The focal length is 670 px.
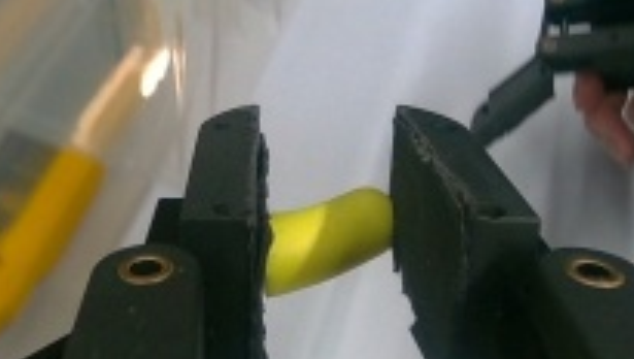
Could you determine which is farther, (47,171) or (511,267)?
(47,171)

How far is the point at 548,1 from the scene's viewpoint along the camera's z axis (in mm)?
269

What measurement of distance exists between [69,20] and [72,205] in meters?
0.169

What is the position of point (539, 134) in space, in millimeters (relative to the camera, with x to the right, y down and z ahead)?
(116, -24, 360)

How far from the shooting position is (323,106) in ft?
1.166

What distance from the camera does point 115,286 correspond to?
6.7 centimetres

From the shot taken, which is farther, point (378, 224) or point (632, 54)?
point (632, 54)

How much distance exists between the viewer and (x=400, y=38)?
0.389 metres

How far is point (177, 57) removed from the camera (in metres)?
0.133

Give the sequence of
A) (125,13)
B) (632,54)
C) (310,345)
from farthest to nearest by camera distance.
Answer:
(310,345), (632,54), (125,13)

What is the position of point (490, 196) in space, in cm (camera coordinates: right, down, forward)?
(2.0, 0.2, 7.9)

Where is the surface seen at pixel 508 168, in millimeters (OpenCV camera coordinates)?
(95, -6, 344)

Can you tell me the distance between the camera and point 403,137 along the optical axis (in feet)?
0.323

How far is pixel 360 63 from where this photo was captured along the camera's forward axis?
374mm

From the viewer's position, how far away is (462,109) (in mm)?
364

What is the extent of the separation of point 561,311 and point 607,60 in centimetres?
21.9

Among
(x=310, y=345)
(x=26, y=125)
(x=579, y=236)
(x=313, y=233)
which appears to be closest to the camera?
(x=313, y=233)

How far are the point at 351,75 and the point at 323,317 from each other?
0.457 ft

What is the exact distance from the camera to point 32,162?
272 mm

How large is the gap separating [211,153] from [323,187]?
239 millimetres

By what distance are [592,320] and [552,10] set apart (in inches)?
9.02

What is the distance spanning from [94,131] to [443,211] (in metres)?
0.113

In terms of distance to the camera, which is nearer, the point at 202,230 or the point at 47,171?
the point at 202,230
